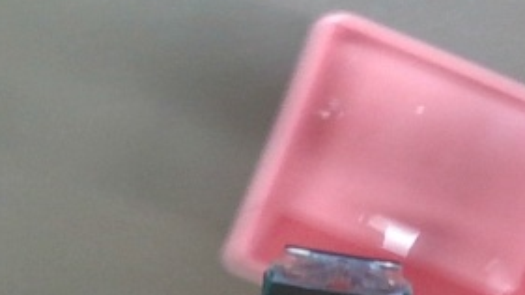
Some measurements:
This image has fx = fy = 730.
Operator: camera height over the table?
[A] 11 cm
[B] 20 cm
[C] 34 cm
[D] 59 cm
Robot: C
